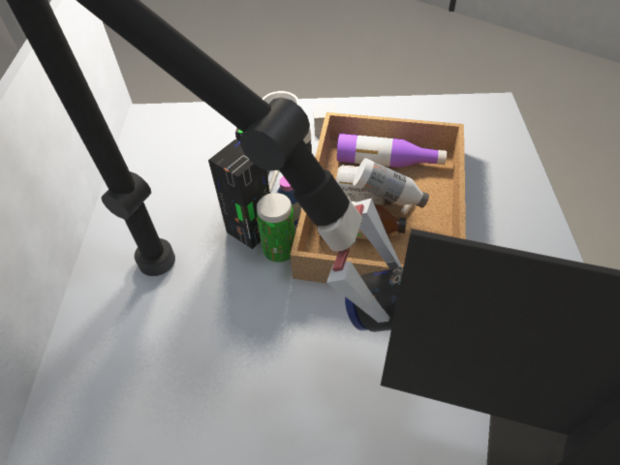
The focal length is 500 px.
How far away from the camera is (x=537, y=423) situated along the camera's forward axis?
66.9 cm

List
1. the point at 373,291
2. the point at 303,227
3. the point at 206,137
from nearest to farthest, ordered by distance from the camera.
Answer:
the point at 373,291 < the point at 303,227 < the point at 206,137

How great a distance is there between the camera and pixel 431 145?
1135 millimetres

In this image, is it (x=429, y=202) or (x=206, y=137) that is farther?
(x=206, y=137)

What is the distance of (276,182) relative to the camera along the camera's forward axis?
1099 millimetres

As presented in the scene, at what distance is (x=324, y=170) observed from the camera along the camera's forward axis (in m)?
0.57

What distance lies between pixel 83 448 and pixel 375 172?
0.65 metres

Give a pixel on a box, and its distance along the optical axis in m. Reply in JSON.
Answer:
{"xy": [238, 192], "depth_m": 0.864}

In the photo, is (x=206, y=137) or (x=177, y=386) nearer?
(x=177, y=386)

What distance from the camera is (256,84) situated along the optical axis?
2726mm

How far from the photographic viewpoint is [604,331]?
0.48 meters

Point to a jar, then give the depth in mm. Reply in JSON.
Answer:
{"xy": [276, 227], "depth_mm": 877}

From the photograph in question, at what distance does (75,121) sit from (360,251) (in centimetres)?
53.8

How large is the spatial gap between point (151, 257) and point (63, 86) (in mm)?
365

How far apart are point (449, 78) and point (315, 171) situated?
239.6 cm

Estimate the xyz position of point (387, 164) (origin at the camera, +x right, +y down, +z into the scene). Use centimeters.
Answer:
(16.6, -14.7, 108.7)

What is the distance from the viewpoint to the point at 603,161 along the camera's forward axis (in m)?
2.28

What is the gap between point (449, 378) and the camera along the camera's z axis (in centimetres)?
64.1

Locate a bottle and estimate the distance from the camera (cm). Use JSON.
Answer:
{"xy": [386, 151], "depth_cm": 107.0}

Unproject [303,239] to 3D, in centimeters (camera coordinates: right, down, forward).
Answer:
(-1.2, 1.4, 95.0)
